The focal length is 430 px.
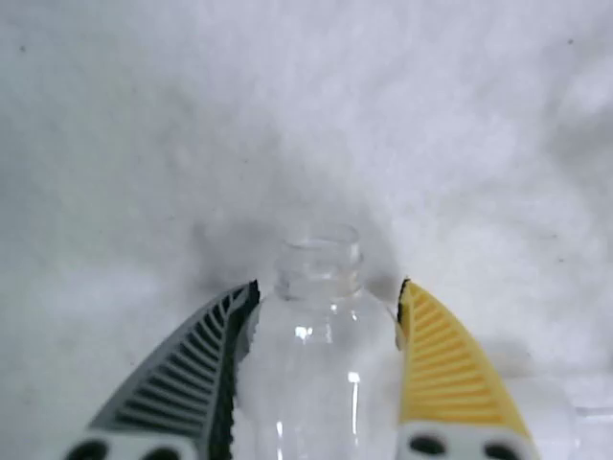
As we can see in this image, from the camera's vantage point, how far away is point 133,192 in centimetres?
12.7

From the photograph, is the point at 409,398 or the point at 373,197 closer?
the point at 409,398

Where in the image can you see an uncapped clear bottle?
[320, 354]

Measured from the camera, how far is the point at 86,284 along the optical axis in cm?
13.5

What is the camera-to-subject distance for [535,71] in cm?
11.5

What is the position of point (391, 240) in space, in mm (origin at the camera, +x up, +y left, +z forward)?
(-2, -25, 129)

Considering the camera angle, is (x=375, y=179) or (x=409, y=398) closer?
(x=409, y=398)

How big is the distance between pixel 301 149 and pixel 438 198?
0.04 metres

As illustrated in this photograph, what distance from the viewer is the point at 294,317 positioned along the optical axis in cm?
11.3

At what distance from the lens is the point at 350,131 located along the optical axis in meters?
0.12

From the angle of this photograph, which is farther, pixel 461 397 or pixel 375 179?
pixel 375 179

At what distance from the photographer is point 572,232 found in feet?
0.42

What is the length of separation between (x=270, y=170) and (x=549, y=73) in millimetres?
79

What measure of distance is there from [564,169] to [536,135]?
0.01 m

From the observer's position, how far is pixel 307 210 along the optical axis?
0.416ft

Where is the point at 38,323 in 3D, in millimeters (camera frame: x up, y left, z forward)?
(-29, 86, 139)

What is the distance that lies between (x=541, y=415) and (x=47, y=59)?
7.11 inches

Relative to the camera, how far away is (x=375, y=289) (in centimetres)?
13.3
